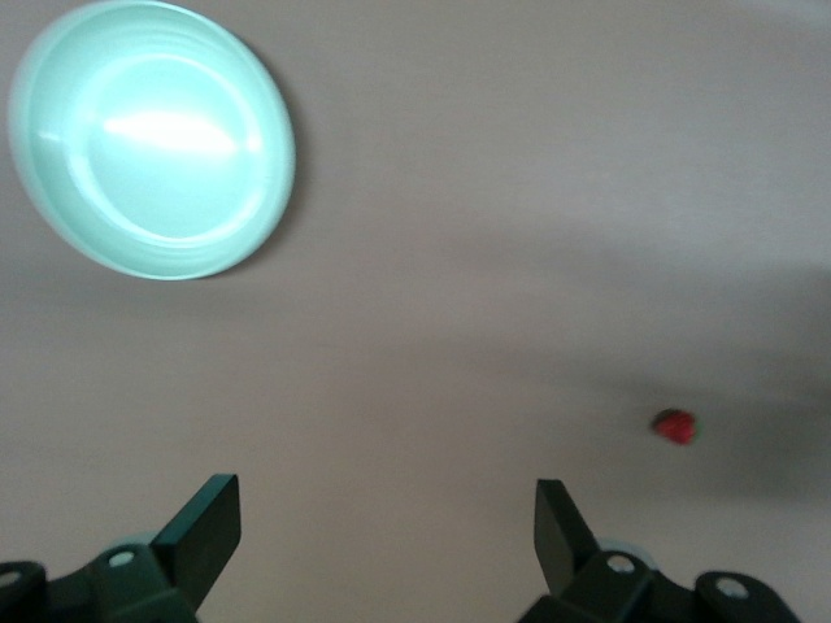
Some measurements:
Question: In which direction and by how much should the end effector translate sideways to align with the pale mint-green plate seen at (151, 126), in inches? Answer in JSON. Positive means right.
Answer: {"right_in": -7.8}

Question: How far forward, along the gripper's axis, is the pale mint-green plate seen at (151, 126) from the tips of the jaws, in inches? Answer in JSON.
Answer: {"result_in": 9.4}

